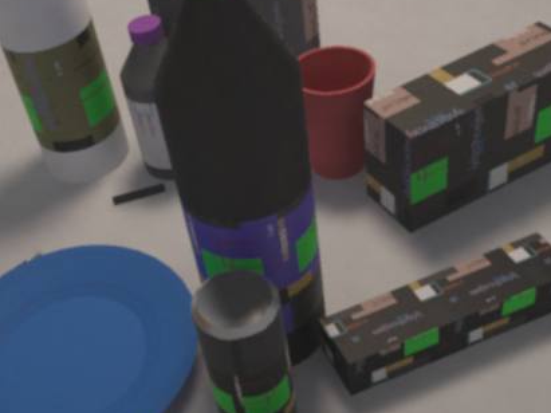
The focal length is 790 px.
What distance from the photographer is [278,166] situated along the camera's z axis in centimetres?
46.4

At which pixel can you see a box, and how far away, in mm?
(476, 124), 636 mm

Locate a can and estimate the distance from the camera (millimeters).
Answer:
[244, 353], 460 millimeters

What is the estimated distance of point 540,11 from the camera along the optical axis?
35.32 inches

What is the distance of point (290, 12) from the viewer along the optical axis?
806 millimetres

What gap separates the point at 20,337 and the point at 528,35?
48.9cm

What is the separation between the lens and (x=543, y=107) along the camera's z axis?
66.9 cm

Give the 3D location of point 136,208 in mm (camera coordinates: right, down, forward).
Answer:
(-132, 2, 734)

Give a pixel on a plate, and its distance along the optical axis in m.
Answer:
(66, 357), 0.609 m

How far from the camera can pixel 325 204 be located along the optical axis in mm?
712

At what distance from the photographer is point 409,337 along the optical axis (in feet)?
1.819

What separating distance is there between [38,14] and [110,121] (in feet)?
0.462

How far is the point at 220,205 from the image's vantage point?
47.5 centimetres

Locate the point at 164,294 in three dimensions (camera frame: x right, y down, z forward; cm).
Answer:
(-9.0, 7.1, 63.3)

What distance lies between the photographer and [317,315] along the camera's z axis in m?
0.578
